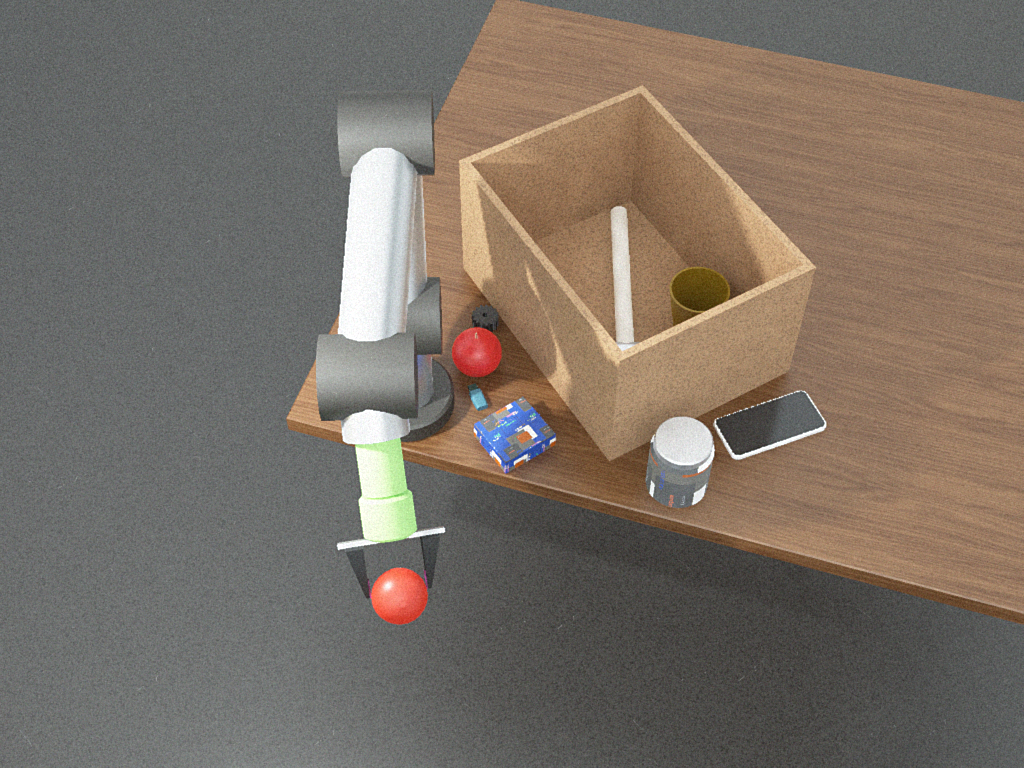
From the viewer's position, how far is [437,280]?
1783mm

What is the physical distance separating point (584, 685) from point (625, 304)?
0.725 metres

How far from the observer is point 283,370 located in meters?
2.795

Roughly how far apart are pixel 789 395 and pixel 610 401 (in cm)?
29.8

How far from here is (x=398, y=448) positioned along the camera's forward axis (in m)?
1.625

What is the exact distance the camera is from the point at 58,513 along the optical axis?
2597 millimetres

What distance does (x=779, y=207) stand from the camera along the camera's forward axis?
85.88 inches

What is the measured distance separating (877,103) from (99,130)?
5.803 feet

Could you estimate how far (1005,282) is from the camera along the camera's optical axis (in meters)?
2.091

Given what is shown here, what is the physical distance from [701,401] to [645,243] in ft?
1.061

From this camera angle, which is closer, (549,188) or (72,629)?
(549,188)

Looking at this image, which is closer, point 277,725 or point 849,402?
point 849,402

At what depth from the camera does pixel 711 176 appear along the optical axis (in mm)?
1933

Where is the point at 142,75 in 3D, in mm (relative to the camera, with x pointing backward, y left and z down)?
(-3312, 864, -721)

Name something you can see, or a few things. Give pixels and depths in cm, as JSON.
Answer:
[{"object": "phone", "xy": [769, 424], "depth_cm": 192.7}, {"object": "gear", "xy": [485, 318], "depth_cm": 202.3}]

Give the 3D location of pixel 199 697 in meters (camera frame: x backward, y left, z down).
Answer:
(-2.382, 0.525, 0.527)

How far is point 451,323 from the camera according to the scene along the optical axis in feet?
6.702

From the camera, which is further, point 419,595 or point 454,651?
point 454,651
